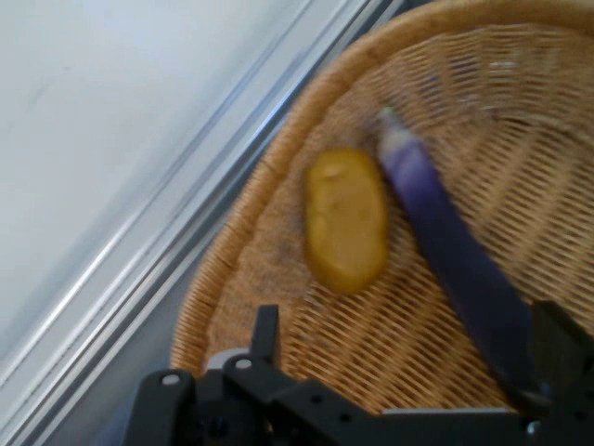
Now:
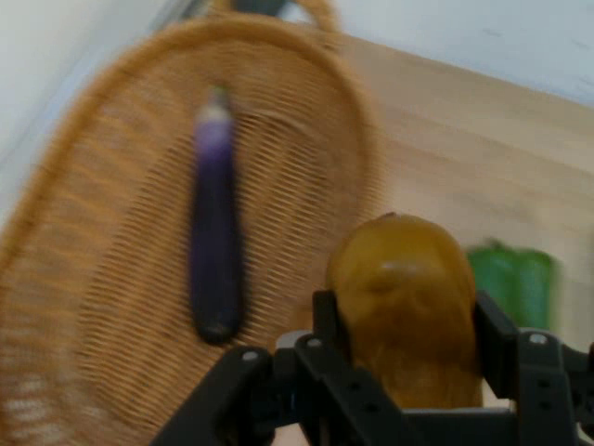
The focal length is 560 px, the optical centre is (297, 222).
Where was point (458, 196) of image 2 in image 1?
out of view
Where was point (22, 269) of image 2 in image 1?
[234, 281]
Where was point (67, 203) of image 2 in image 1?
[291, 208]
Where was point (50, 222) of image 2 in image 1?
[270, 229]
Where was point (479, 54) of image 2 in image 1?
out of view
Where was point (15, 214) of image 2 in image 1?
[237, 216]
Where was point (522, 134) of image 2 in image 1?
out of view
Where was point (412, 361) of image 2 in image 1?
out of view
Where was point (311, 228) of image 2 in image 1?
out of view
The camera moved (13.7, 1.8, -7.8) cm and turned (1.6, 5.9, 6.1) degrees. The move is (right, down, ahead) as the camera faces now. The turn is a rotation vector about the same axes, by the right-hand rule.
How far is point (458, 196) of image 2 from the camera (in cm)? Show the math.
In image 1: out of view, so can't triangulate
Estimated depth ≈ 43.0 cm
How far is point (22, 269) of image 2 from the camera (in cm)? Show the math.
In image 1: (234, 281)
Lens distortion: small
With the camera's turn undone = (234, 281) rotated by (-1.6, -5.9, -6.1) degrees = (182, 308)
Disparity in x = 182 - 22 = 160 px
Pixels from centre = 182 - 297 = -115 px
Depth = (focal length · move right - pixels from centre · move ahead) / disparity = (560 · 13.7 - (-115) · (-7.8)) / 160 = (7672 - 897) / 160 = 6775 / 160 = 42.3 cm
